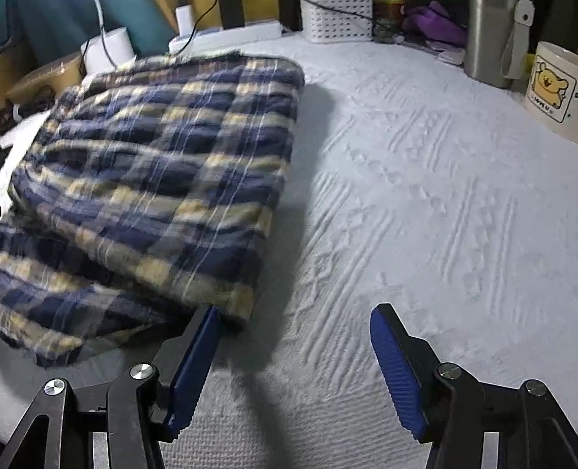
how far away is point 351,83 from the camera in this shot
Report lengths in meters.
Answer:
roughly 0.289 meters
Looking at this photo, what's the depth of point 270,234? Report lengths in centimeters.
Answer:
roughly 16.9 centimeters
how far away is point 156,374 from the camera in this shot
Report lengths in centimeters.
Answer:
roughly 7.3 centimeters
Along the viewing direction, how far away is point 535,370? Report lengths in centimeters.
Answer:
roughly 10.2 centimeters
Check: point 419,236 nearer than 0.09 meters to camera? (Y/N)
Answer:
N
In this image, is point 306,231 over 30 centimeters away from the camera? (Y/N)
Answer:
N
